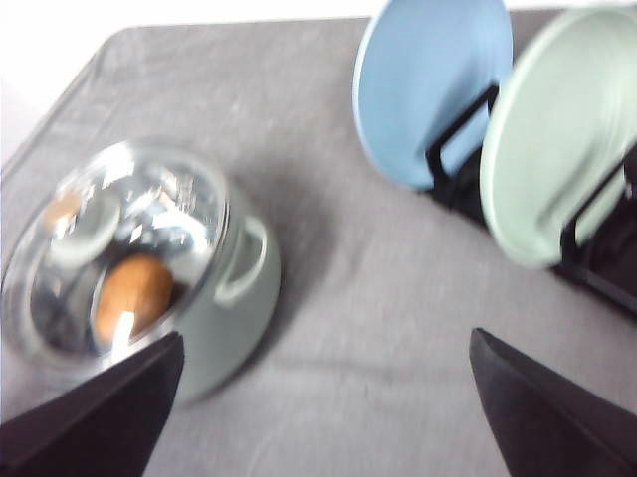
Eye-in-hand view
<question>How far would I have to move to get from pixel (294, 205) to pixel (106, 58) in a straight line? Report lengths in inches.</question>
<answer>Approximately 24.8 in.</answer>
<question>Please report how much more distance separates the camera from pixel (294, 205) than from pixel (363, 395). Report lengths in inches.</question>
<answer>About 5.8 in.</answer>
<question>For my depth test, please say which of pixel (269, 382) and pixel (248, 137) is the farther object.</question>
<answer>Pixel (248, 137) is further.</answer>
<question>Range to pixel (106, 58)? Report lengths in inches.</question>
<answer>36.2 in, roughly.</answer>
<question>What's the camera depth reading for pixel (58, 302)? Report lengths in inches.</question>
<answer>18.6 in or so.</answer>
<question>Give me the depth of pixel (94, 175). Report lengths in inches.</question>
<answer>18.7 in.</answer>
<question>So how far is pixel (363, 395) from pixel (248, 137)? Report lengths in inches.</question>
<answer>Approximately 15.9 in.</answer>
